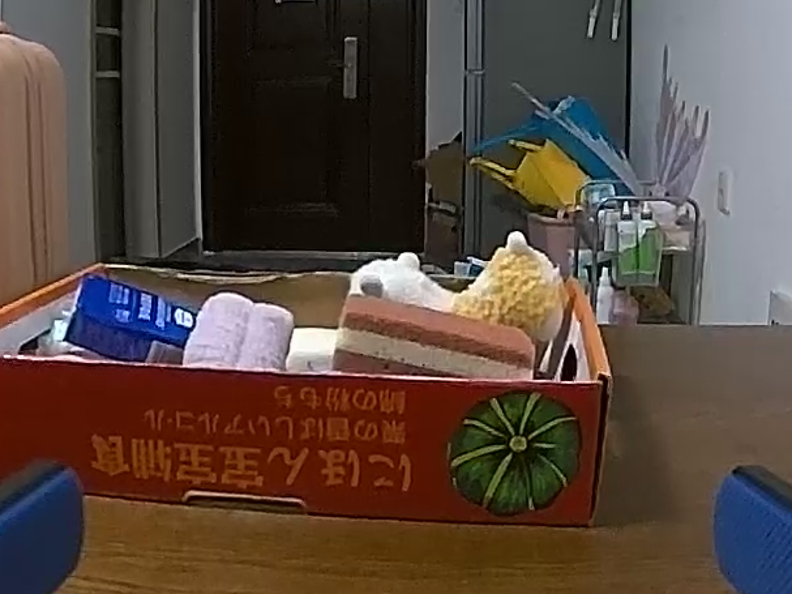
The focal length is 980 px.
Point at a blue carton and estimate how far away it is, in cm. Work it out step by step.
Location: (131, 313)
Endpoints: (73, 307), (186, 343)
Span in the image = √((186 − 73)² + (343 − 307)²) = 119 px
Physical span ≈ 6.6 cm
Distance from the camera = focal length × physical span ÷ span in the image = 980 × 6.6 ÷ 119 = 54.4 cm
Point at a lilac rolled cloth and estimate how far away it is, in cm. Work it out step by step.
Location: (240, 332)
Endpoints: (195, 329), (292, 335)
Span in the image = √((292 − 195)² + (335 − 329)²) = 97 px
Physical span ≈ 5.4 cm
Distance from the camera = focal length × physical span ÷ span in the image = 980 × 5.4 ÷ 97 = 54.6 cm
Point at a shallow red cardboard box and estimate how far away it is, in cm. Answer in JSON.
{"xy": [268, 437], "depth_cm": 43.2}
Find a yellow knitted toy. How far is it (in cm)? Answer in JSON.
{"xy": [512, 286], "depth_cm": 56.7}
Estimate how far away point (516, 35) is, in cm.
318.0
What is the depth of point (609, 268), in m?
2.215
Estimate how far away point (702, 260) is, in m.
2.185
